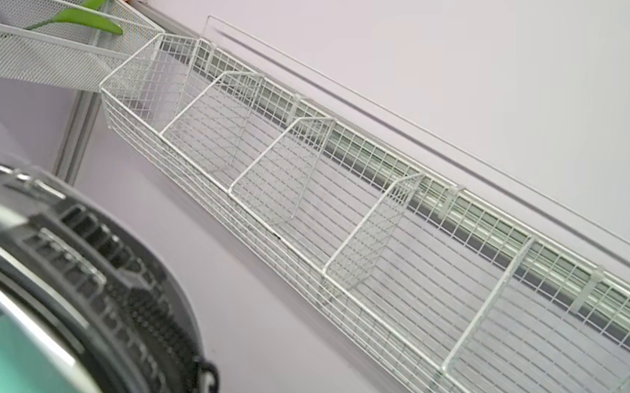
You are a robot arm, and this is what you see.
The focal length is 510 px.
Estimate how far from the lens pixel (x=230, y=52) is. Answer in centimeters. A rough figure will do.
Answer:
66 centimeters from the camera.
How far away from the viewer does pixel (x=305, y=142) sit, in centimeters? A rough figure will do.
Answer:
62 centimeters, roughly.
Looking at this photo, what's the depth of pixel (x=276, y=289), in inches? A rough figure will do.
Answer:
Its depth is about 26 inches.
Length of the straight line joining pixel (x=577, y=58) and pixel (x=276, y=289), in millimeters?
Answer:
roughly 391 millimeters
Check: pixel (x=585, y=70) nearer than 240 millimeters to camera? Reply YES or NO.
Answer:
NO
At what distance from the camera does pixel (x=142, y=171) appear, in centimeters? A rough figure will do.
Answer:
Its depth is about 77 centimeters.
